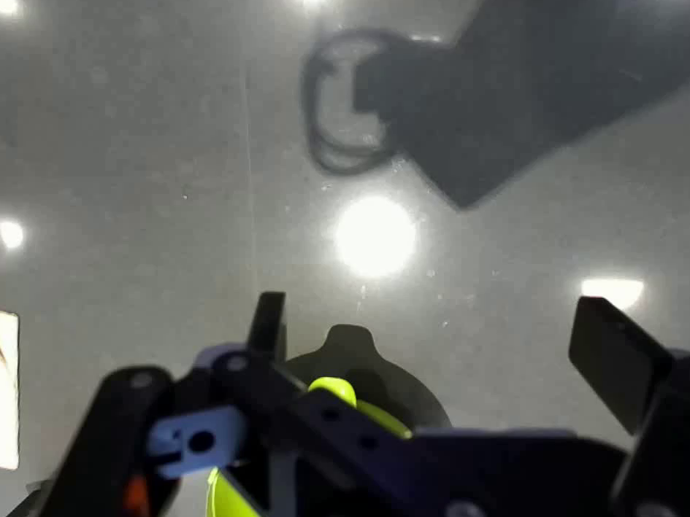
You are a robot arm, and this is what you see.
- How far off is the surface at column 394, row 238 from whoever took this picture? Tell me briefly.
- Looks like 41.5 centimetres.
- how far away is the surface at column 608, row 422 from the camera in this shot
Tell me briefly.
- Close to 42.8 centimetres.
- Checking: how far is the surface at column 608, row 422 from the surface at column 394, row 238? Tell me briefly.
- Somewhere around 22.4 centimetres.
